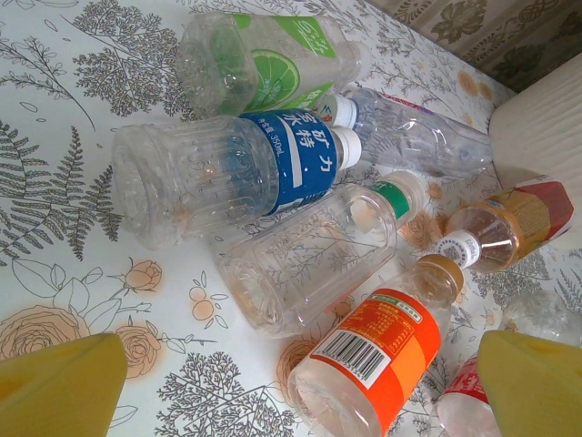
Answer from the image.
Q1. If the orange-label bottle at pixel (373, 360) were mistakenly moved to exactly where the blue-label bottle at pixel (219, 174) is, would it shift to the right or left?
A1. Left

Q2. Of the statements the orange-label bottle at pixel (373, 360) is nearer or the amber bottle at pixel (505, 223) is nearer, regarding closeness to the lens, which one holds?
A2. The orange-label bottle is nearer

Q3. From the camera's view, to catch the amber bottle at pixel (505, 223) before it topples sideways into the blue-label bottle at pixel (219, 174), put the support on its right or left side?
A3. Left

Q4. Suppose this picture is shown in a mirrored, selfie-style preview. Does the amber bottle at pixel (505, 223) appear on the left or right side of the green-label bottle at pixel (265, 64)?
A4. Left

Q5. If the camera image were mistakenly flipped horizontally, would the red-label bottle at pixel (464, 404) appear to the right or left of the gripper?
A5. Left

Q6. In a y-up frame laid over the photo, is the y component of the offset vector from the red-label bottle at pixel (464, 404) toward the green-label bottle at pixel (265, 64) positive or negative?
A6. Positive

